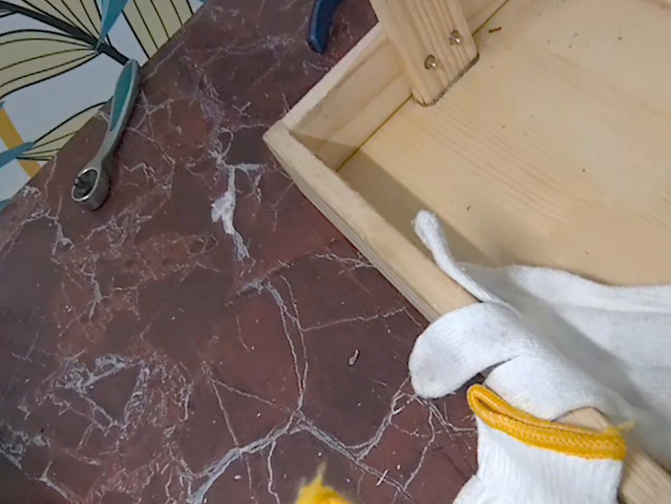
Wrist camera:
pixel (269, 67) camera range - 0.575 m.
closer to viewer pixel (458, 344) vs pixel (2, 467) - Pixel (458, 344).
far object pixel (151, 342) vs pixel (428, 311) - Pixel (151, 342).
